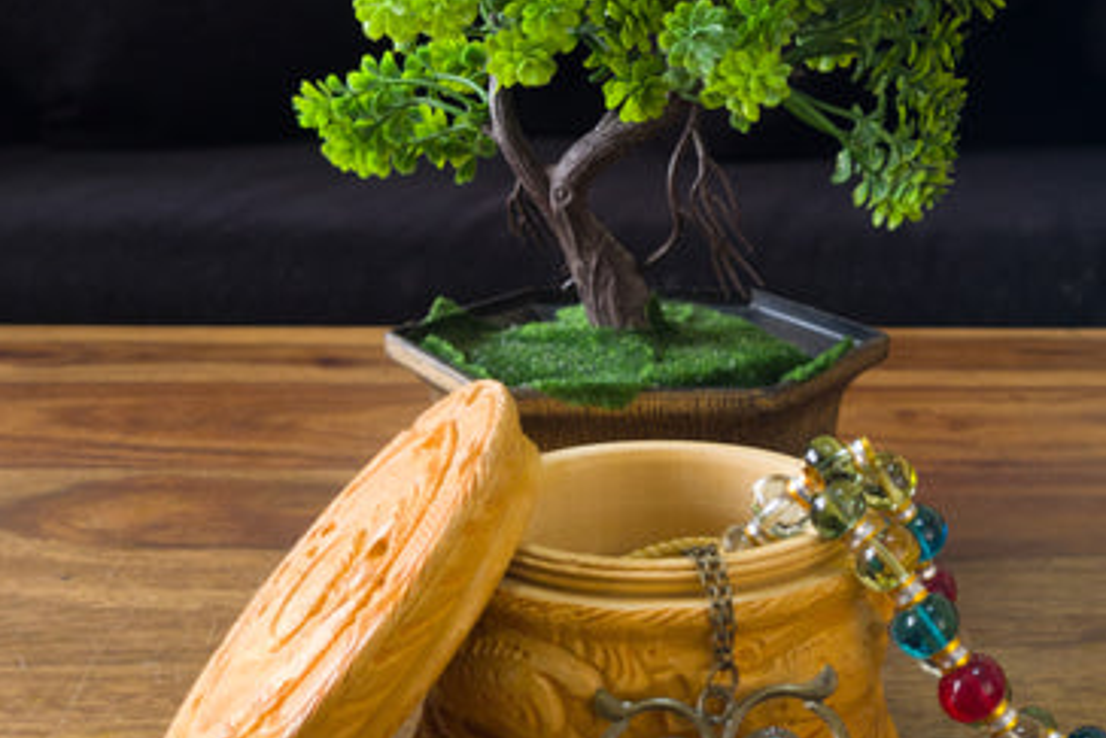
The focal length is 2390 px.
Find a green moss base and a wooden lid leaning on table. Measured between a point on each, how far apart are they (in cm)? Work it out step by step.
Green moss base: pixel (618, 353), depth ≈ 60.5 cm
Wooden lid leaning on table: pixel (344, 633), depth ≈ 42.4 cm
Difference across the image ≈ 6.0 cm
Depth difference = 60.5 - 42.4 = 18.1 cm
Straight-line distance = √(difference across the image² + depth difference²) = √(6.0² + 18.1²) = 19.1 cm
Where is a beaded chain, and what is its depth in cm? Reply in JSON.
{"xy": [970, 678], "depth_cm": 45.9}
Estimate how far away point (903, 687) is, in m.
0.524
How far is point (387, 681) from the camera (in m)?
0.412
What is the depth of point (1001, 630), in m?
0.549
